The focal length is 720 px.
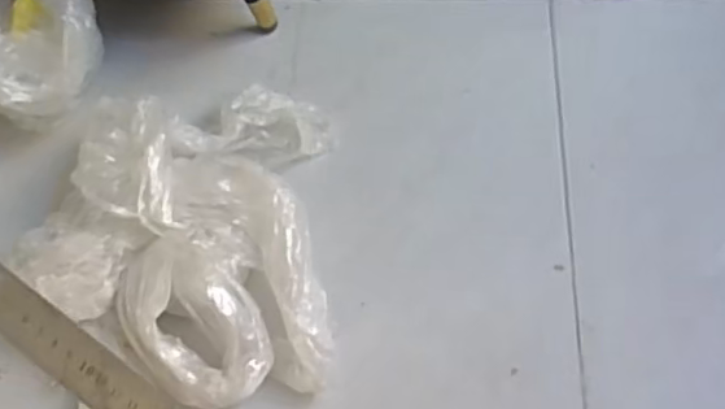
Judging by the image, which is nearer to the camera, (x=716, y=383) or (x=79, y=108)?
(x=716, y=383)

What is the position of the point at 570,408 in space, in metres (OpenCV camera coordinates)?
(0.169, 0.165, 0.586)

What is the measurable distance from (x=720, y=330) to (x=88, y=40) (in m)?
0.65

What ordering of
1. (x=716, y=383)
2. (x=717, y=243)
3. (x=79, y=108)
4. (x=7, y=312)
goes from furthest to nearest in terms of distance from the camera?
(x=79, y=108) > (x=717, y=243) > (x=716, y=383) > (x=7, y=312)

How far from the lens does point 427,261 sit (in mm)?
661

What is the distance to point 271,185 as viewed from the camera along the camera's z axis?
60.7 centimetres

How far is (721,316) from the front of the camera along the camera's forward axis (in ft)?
2.06

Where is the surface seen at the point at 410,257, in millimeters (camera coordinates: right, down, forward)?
(44, 49, 663)

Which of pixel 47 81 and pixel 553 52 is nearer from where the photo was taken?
pixel 47 81

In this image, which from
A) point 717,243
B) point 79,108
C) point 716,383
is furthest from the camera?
point 79,108

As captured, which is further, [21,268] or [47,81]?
[47,81]

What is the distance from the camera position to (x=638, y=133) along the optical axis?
28.49 inches

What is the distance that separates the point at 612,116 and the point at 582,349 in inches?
10.01

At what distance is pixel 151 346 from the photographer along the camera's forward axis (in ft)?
1.90

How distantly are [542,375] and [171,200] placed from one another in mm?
341

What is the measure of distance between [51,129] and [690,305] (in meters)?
0.64

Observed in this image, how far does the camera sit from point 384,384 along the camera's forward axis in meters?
0.61

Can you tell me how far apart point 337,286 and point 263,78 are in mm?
284

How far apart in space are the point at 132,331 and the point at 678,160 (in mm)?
535

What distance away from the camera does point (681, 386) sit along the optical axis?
59.8 centimetres

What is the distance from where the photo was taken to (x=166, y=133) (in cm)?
64.3

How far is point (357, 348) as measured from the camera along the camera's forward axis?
2.068 ft

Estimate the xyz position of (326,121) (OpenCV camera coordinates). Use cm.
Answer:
(-3.7, -8.6, 74.7)
